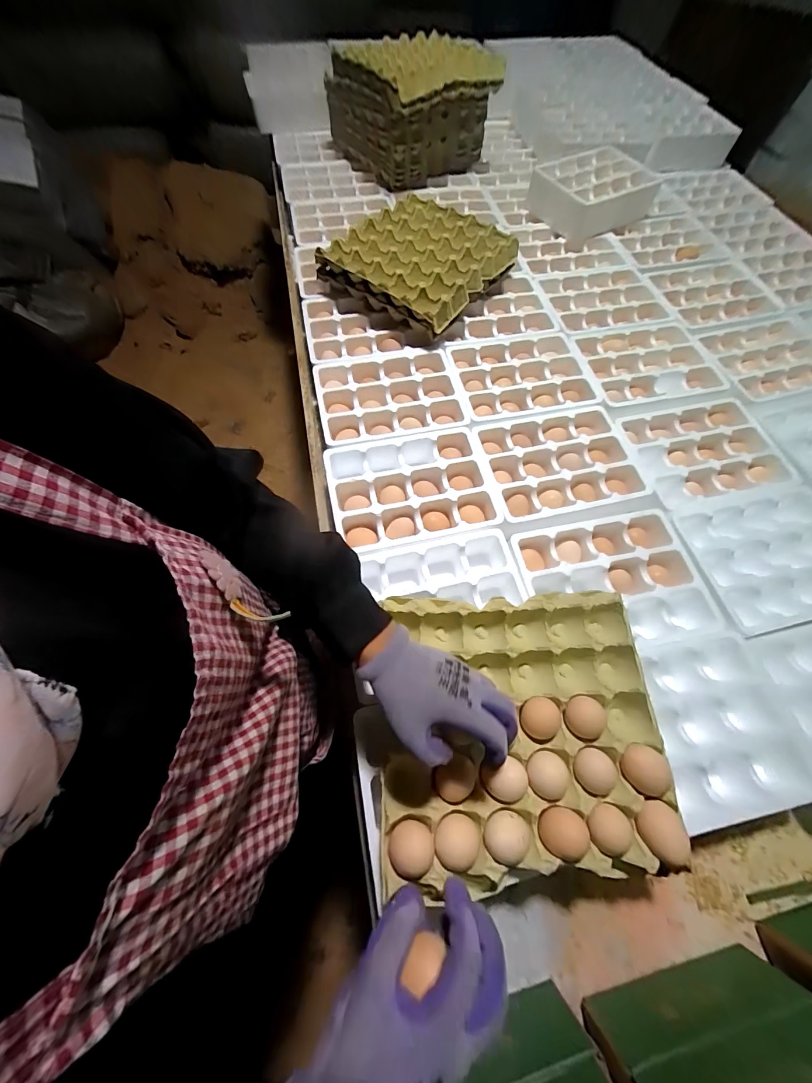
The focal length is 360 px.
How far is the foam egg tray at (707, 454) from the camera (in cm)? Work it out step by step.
Edge pixels: (621, 421), (793, 473)
Real span ≈ 29.6 cm
Span in the image = √((793 - 621)² + (473 - 421)²) = 180 px
Distance from the camera = focal length · real span / span in the image = 360 · 29.6 / 180 = 59.2 cm
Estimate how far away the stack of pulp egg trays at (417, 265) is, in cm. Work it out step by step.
Edge pixels: (315, 259), (517, 242)
Real span ≈ 40.3 cm
Span in the image = √((517 - 315)² + (259 - 242)²) = 203 px
Distance from the camera = focal length · real span / span in the image = 360 · 40.3 / 203 = 71.5 cm
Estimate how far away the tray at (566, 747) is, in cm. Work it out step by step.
Edge pixels: (381, 771), (672, 771)
Real span ≈ 31.9 cm
Span in the image = 672 - 381 = 291 px
Distance from the camera = focal length · real span / span in the image = 360 · 31.9 / 291 = 39.5 cm
